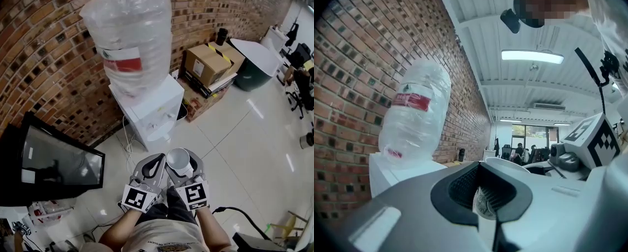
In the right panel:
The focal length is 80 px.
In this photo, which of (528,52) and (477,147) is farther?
(477,147)

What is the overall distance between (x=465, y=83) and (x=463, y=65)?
0.323m

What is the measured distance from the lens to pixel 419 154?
27.5cm

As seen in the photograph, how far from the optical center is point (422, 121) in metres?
0.271

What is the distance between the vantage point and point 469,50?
1217mm

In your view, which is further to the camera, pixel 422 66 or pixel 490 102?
pixel 490 102

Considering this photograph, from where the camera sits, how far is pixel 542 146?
3.768 m

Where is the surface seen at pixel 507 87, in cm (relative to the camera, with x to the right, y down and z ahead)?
(109.1, -118.3, 225.4)

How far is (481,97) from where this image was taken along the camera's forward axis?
2.458m

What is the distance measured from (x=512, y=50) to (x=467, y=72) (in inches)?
34.25

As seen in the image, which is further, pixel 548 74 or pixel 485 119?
pixel 485 119

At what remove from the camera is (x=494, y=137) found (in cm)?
446.5

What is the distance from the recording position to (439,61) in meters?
0.720

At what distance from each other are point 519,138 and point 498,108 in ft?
7.100

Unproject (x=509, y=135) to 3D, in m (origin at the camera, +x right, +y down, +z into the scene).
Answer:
(2.091, 0.526, 4.266)

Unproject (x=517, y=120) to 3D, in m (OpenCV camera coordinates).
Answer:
(2.441, -0.286, 4.032)

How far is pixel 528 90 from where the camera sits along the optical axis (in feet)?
7.371

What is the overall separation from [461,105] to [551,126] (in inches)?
212.79

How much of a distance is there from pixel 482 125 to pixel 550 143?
14.670 feet

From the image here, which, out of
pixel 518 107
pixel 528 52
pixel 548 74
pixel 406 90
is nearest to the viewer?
pixel 406 90

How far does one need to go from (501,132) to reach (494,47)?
3.870 meters

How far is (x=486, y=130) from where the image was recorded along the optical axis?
364.9cm

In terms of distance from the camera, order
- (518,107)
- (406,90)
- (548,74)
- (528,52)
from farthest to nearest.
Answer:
1. (518,107)
2. (548,74)
3. (528,52)
4. (406,90)
